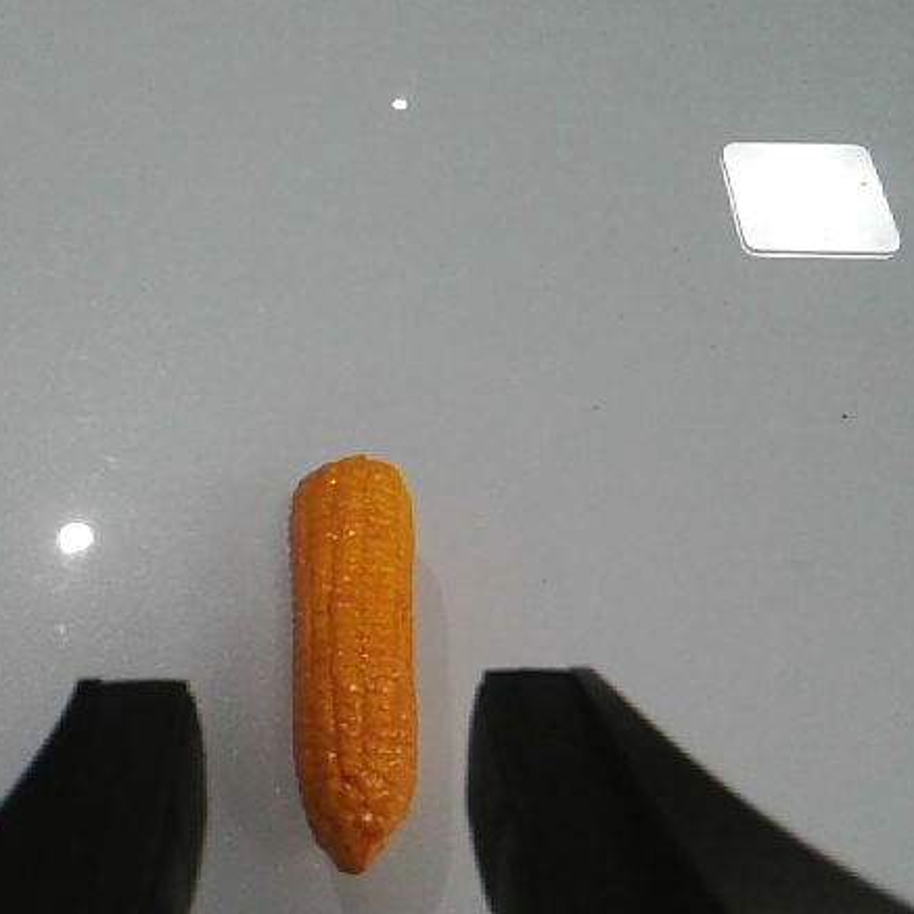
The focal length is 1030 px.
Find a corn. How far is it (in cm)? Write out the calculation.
Location: (352, 532)
Edge pixels: (349, 457), (358, 871)
Size in the image = √((358 − 349)² + (871 − 457)²) = 414 px
True size ≈ 13.4 cm
Depth = focal length × true size / size in the image = 1030 × 13.4 / 414 = 33.3 cm
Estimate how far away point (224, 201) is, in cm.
49.4
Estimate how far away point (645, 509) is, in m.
0.397
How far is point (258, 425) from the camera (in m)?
0.421
